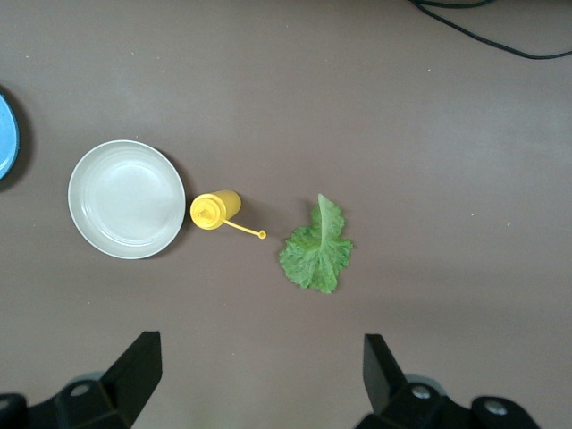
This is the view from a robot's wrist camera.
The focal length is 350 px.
Question: Does the lettuce seen at (317, 251) lie closer than 0.7 meters to the tips of the claw?
Answer: yes

